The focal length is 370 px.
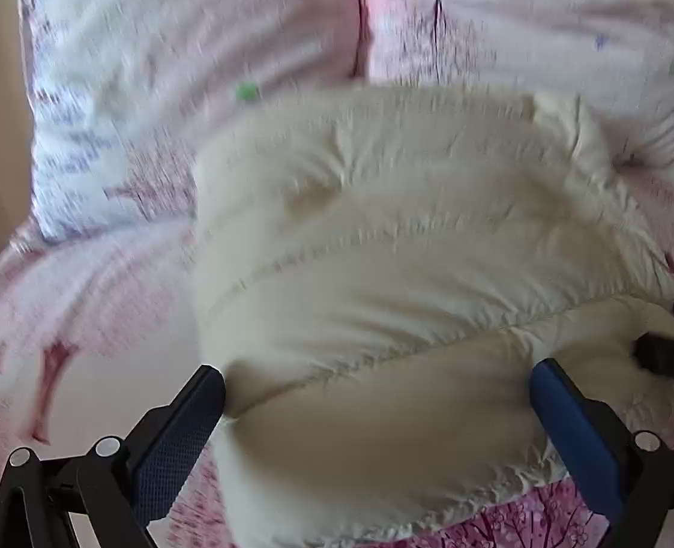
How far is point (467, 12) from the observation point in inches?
10.73

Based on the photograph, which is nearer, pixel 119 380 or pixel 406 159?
pixel 406 159

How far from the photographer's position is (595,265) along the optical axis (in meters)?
0.126

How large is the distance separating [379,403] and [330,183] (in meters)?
0.097

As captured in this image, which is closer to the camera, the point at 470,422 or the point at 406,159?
the point at 470,422

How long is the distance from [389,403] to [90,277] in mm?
322

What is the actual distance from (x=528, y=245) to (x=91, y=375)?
0.277 meters

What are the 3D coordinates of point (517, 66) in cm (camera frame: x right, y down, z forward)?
(17.4, -20.7, 29.3)

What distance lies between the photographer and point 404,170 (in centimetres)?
15.9

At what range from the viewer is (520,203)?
14.5 cm

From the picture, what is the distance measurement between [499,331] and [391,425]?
49 millimetres

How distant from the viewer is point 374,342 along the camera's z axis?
11.6cm

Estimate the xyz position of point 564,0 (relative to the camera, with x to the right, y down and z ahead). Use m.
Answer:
(0.209, -0.262, 0.229)

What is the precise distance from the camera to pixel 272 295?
0.431 feet

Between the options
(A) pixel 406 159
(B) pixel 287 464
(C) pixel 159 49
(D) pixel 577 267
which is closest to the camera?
(B) pixel 287 464

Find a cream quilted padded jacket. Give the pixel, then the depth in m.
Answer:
[416, 278], 0.125 m

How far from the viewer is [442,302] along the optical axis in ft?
0.394

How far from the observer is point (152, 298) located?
0.890ft
